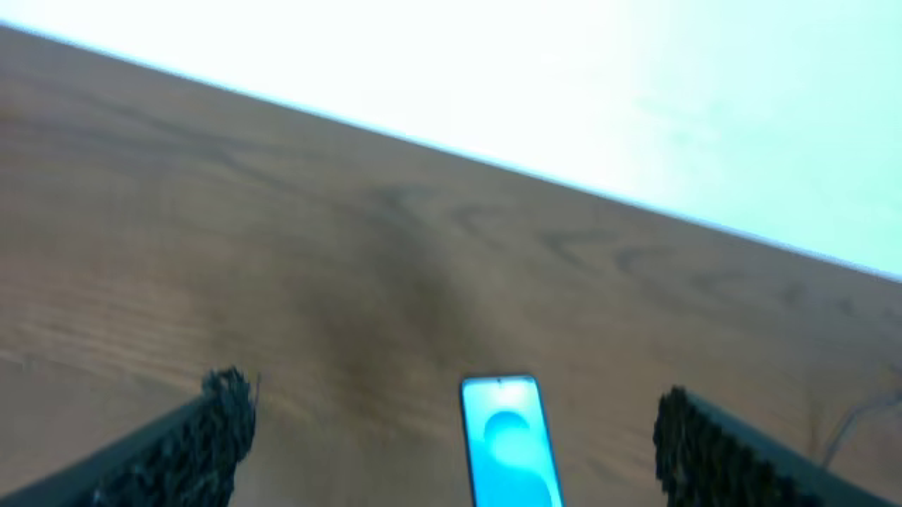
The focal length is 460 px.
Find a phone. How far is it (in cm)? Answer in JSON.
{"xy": [505, 427], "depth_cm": 39.6}
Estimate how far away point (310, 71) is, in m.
0.52
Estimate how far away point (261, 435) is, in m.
0.35
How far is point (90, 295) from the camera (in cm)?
37.9
